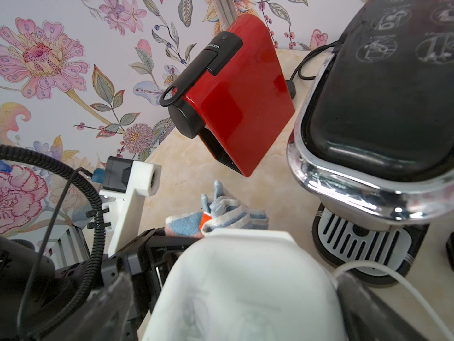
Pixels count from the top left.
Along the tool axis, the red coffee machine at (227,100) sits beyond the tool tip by 278 mm.
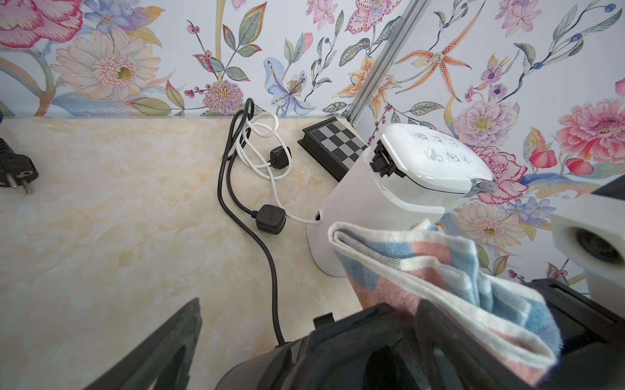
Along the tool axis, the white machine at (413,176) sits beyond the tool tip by 152 mm.
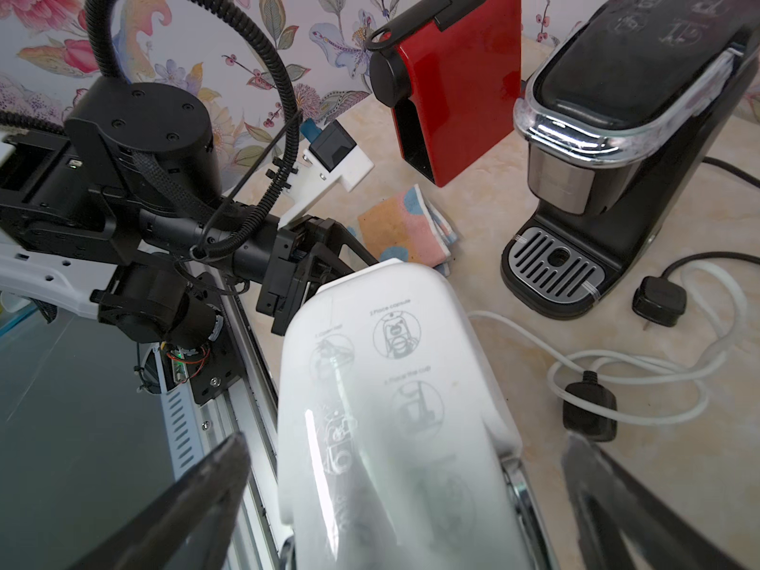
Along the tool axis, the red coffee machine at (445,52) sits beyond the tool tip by 391 mm.
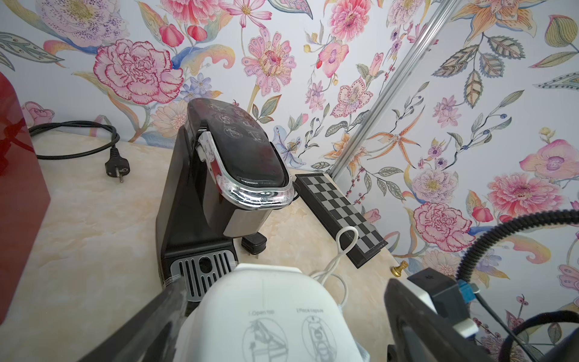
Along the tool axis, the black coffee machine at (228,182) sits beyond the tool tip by 102 mm.
